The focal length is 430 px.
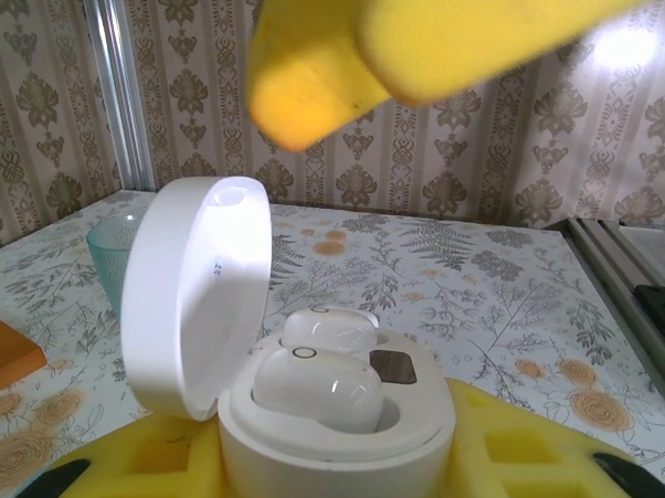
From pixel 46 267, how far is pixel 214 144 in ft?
1.10

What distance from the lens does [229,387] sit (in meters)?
0.07

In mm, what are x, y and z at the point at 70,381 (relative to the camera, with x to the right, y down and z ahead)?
(-203, 103, 330)

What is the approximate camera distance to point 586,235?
59.5 centimetres

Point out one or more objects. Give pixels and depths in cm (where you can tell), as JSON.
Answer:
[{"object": "charging case", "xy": [339, 438], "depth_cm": 5.7}, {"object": "teal glass", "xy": [105, 256]}, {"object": "earbuds", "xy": [317, 383], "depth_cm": 6.5}]

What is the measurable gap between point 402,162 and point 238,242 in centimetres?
60.9

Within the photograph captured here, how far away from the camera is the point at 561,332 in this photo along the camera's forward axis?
39.7cm

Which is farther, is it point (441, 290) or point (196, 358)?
point (441, 290)

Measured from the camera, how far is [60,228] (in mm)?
591

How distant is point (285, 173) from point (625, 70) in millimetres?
502

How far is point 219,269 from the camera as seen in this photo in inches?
3.43

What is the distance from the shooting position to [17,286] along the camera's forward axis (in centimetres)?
45.3

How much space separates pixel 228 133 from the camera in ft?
2.35

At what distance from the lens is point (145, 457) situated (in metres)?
0.07

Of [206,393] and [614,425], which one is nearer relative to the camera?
[206,393]

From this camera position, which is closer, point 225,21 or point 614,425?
point 614,425

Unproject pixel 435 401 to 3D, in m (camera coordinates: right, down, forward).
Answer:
(0.016, 0.024, 0.068)

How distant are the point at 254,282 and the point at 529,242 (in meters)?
0.55
